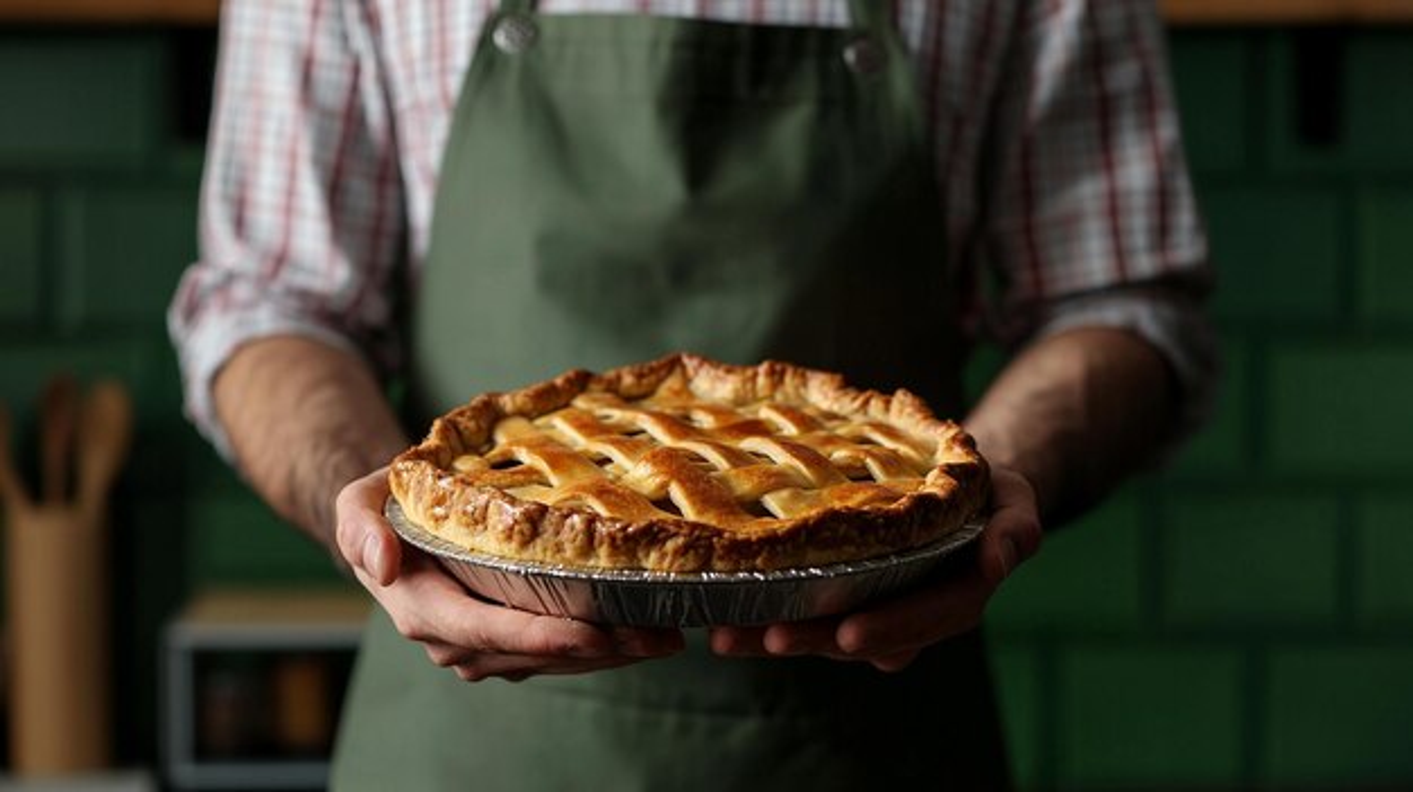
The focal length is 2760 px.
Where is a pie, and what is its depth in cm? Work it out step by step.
Position in the image: (691, 472)
Endpoints: (389, 472), (985, 468)
Size in pixels = √((985 - 389)² + (472 - 468)²) = 596 px
Actual size ≈ 24.3 cm
Depth = focal length · actual size / size in pixels = 2760 · 24.3 / 596 = 112.5 cm
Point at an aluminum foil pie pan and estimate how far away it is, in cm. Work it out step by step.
Position in the image: (682, 590)
Endpoints: (389, 522), (967, 544)
Size in pixels = √((967 - 389)² + (544 - 522)²) = 578 px
Actual size ≈ 22.1 cm
Depth = focal length · actual size / size in pixels = 2760 · 22.1 / 578 = 105.5 cm
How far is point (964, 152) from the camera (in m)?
1.467
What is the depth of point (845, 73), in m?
1.421
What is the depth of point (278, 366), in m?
1.409
